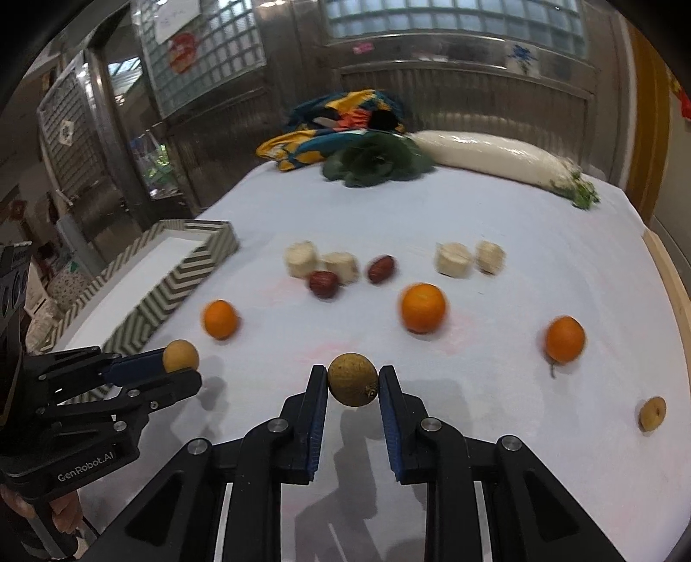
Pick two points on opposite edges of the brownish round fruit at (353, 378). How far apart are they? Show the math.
Real size ≈ 2.5 cm
Opposite edges: (353, 353), (353, 407)
Size in the image = 407 − 353 = 54 px
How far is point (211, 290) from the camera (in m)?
0.255
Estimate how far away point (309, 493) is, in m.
0.119
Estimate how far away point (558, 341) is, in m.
0.130
